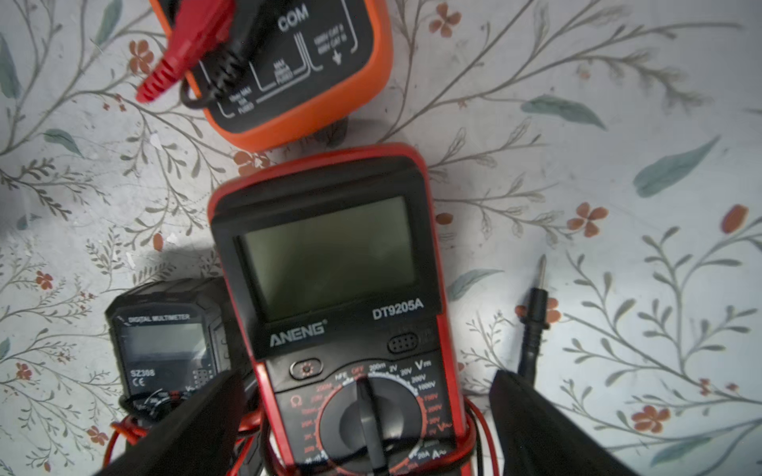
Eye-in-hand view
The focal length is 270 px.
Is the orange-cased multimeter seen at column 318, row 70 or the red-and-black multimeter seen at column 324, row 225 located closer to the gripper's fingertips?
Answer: The red-and-black multimeter.
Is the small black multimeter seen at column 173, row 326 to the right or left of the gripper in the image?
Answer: Left.
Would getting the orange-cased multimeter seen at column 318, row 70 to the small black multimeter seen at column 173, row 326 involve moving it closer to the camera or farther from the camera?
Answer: Farther.
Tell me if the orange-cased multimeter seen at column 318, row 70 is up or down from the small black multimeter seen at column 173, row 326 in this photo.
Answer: Up.
